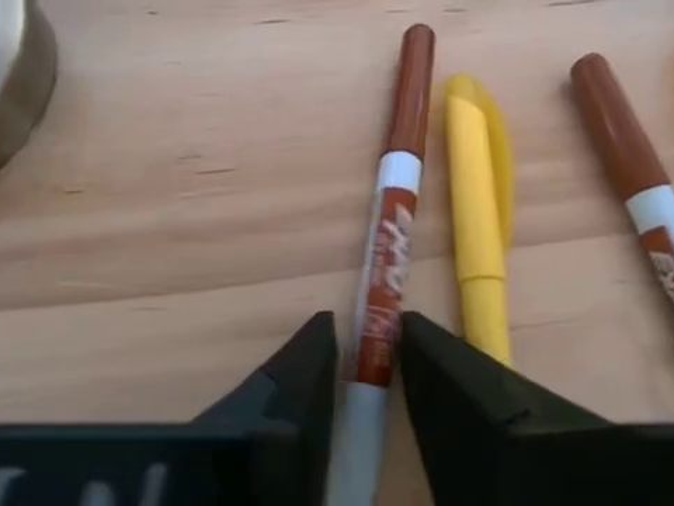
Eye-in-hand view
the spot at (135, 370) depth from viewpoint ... 99 millimetres.
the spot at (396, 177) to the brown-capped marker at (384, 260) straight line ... 20 millimetres.
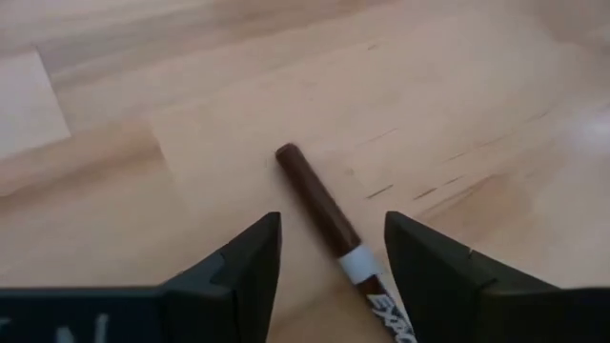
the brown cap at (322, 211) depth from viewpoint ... 121 millimetres.
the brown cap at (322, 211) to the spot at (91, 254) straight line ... 83 millimetres.
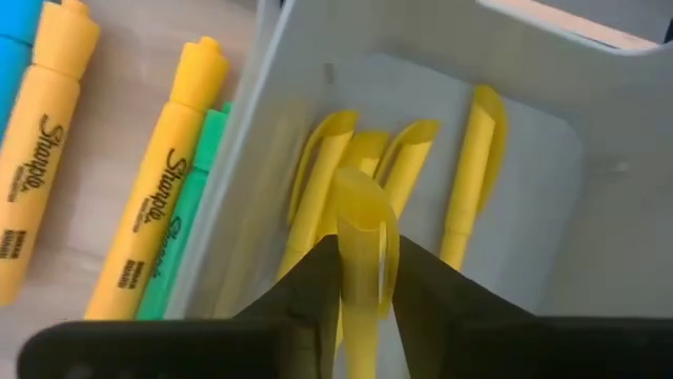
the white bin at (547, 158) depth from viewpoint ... 148 millimetres.
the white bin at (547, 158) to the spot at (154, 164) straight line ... 162 millimetres.
